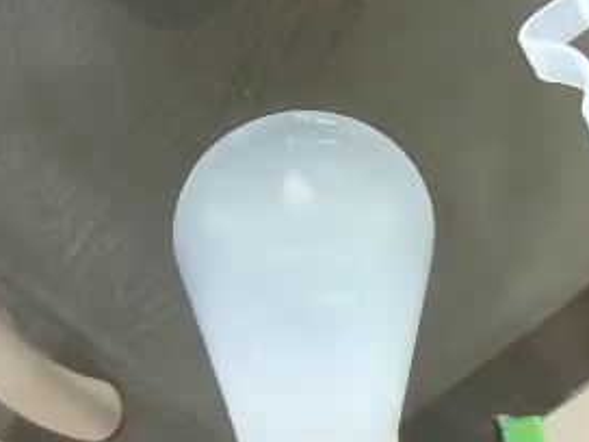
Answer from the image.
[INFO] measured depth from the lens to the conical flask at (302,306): 18.0 centimetres.
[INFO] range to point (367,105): 24.8 centimetres.
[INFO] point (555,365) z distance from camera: 28.0 centimetres.
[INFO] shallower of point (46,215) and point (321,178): Point (321,178).
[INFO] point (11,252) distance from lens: 27.0 centimetres.
